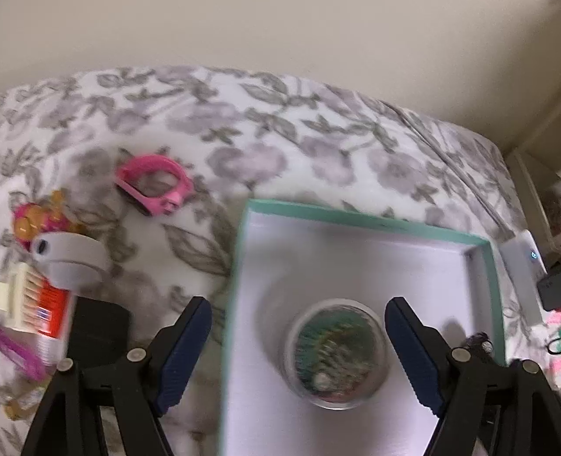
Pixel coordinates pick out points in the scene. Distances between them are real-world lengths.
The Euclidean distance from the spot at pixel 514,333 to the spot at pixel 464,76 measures 35.4 cm.
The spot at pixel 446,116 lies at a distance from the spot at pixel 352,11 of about 22.9 cm.
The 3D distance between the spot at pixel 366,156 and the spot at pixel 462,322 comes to 19.0 cm.
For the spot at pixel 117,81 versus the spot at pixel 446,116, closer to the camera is the spot at pixel 117,81.
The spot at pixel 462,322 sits 19.4 cm from the camera.
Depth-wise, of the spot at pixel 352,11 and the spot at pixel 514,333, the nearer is the spot at pixel 514,333.
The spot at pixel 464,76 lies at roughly 28.2 cm from the camera.
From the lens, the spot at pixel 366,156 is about 26.0 cm away.
